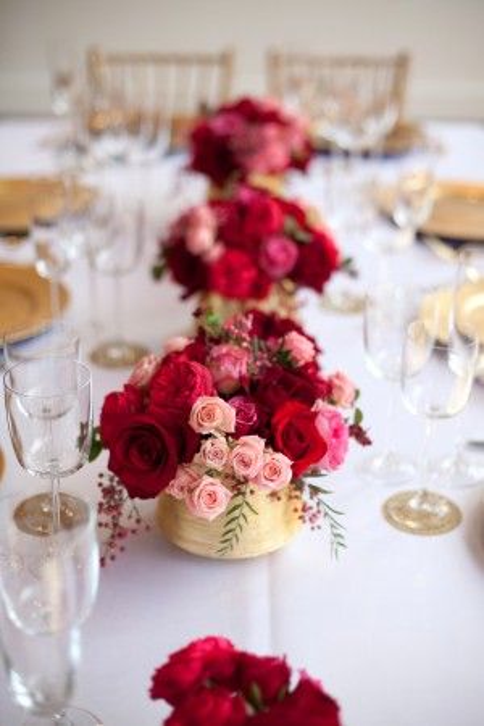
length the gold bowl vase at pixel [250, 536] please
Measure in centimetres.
13 cm
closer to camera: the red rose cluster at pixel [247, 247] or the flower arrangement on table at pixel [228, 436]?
The flower arrangement on table
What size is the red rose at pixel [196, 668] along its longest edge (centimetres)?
7 cm
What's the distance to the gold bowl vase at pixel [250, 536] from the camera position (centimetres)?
137 cm
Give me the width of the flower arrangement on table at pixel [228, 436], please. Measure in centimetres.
27 cm
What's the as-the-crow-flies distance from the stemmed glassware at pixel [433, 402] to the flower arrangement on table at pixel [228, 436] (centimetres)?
26 cm
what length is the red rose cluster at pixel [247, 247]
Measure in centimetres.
22 cm
